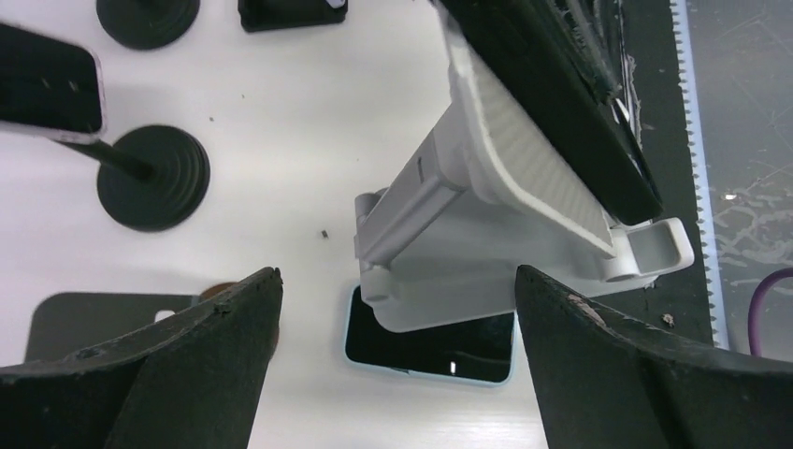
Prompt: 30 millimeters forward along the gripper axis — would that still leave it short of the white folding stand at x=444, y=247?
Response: no

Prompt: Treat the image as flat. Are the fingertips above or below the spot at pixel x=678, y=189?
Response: below

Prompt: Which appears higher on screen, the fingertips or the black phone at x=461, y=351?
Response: the fingertips

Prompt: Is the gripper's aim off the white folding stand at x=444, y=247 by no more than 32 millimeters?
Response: yes

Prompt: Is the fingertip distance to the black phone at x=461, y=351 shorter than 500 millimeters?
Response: yes

